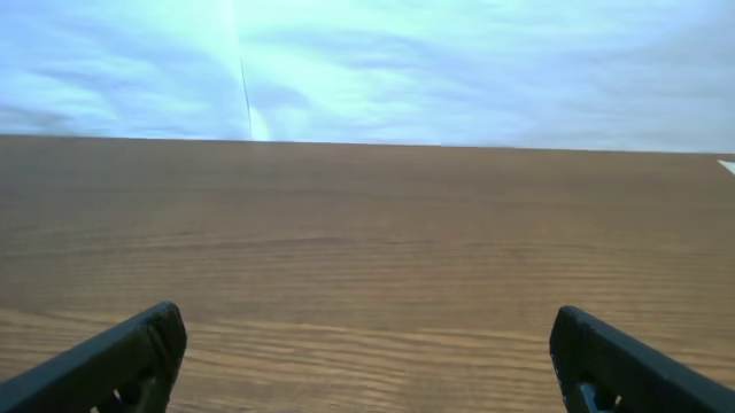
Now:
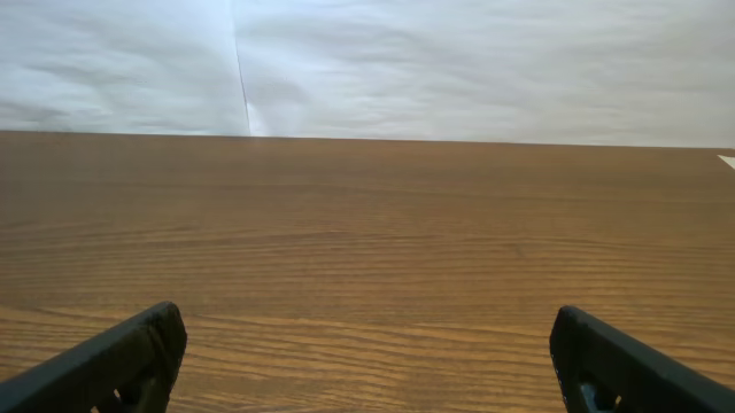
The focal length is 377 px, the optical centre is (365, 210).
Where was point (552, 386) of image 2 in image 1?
[552, 390]
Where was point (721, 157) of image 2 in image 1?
[722, 162]
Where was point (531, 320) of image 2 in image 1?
[531, 325]
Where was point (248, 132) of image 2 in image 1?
[250, 136]
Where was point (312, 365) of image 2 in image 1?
[315, 370]
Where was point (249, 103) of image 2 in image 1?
[252, 108]
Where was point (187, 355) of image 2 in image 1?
[191, 358]
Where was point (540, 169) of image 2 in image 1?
[540, 174]
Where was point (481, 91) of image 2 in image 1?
[482, 96]
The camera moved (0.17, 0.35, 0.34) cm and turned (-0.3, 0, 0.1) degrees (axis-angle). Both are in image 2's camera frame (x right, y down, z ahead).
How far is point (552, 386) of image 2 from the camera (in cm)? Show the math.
Same point in image 1: (552, 390)
Lens distortion: small
Without the rotation = (552, 390) rotated by (0.3, 0, -0.1) degrees = (552, 387)
Shift in y = 387 - 386 = 1 px, too small to triangulate
Depth ≈ 26.3 cm
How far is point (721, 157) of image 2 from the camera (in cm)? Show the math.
Same point in image 1: (722, 162)
Lens distortion: small
Without the rotation = (722, 162) rotated by (0.3, 0, -0.1) degrees = (722, 159)
Shift in y = 159 - 157 = 2 px, too small to triangulate
Depth ≈ 57.5 cm
